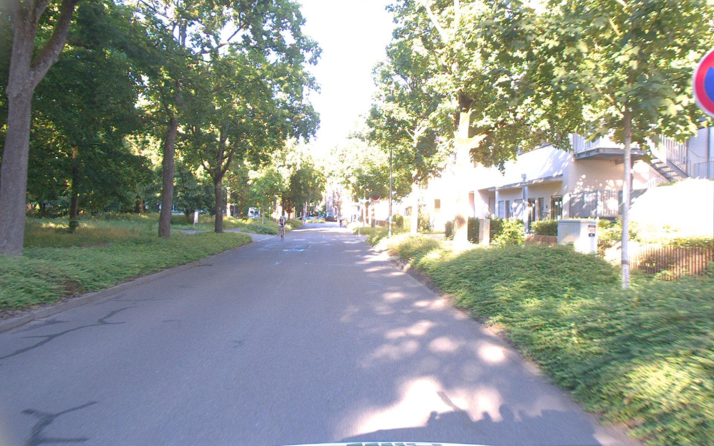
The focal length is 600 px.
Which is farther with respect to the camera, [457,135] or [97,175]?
[97,175]

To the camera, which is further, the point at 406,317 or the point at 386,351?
the point at 406,317

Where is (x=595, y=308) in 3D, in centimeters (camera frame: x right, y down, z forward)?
(242, 83, 609)

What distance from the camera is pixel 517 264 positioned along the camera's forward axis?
33.7ft

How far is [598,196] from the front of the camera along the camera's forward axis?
86.0 ft

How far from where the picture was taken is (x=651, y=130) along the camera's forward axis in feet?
27.9

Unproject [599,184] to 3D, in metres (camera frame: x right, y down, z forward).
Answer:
(11.89, -1.81, 29.38)

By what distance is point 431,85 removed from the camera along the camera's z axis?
21020 mm

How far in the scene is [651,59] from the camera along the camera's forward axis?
8.05 metres

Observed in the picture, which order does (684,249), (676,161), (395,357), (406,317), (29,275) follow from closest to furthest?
(395,357), (406,317), (29,275), (684,249), (676,161)

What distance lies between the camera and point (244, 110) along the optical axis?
1190 inches

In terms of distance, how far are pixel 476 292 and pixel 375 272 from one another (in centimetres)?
652

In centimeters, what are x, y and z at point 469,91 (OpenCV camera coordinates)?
(342, -384, 1832)

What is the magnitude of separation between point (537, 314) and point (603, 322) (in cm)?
163

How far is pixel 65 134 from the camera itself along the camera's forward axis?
32.1m

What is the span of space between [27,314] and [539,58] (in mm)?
8485

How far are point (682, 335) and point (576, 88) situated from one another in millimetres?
4716

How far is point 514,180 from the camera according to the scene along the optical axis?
125 feet

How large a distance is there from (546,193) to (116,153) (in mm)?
22656

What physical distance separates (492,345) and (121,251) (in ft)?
38.0

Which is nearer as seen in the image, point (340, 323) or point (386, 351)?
point (386, 351)

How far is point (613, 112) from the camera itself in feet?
28.0

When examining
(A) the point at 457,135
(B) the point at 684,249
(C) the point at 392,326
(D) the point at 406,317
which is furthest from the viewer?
(A) the point at 457,135
